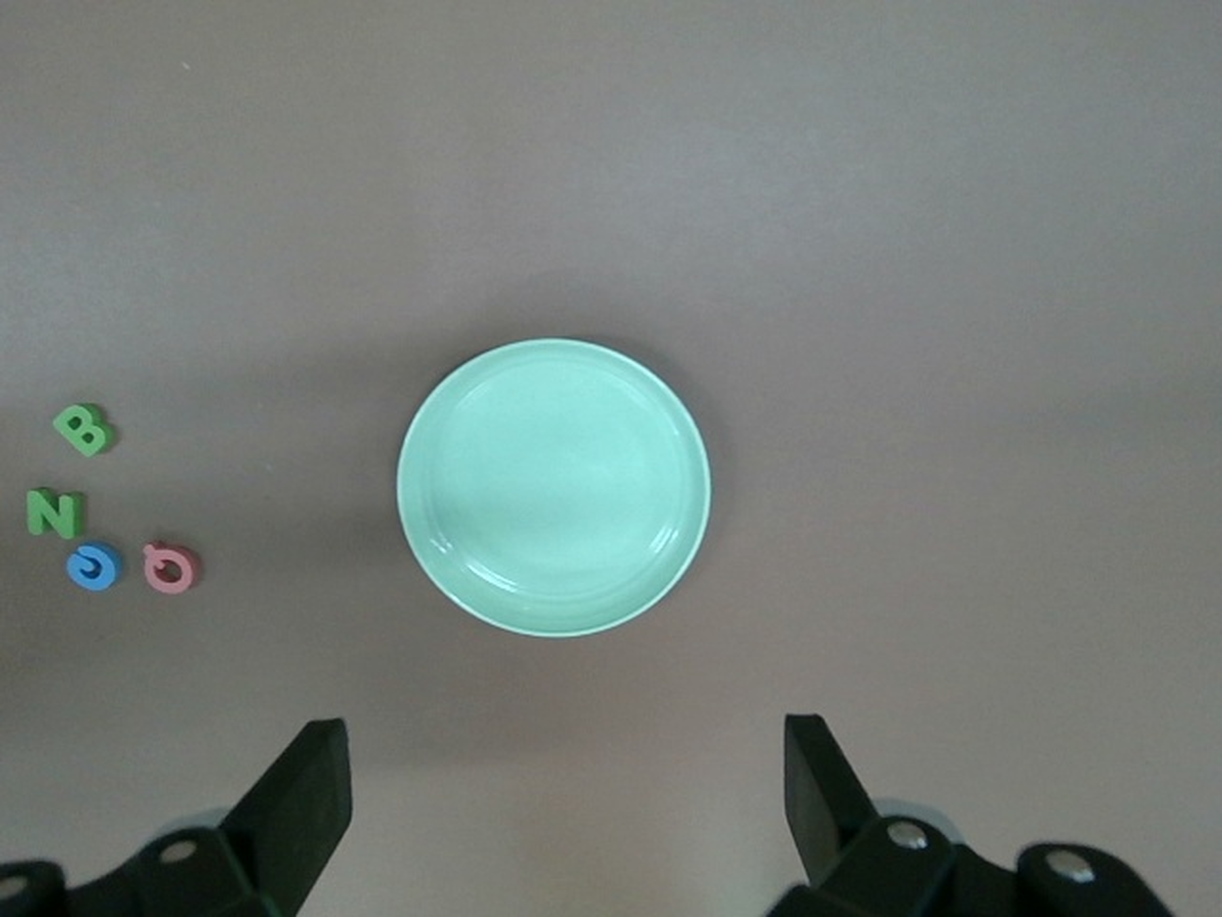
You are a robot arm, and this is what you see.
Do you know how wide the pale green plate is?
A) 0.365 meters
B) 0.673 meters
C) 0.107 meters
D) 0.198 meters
D) 0.198 meters
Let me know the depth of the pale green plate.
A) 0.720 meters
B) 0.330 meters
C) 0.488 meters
C) 0.488 meters
